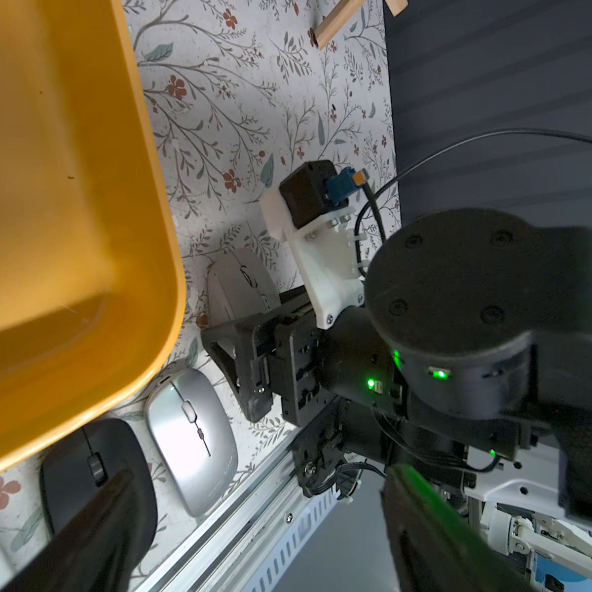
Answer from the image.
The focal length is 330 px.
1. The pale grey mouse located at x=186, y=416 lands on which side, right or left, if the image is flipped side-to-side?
right
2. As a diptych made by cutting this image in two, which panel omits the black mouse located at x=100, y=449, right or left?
right
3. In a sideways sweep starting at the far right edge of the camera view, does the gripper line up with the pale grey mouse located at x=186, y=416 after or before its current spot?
after
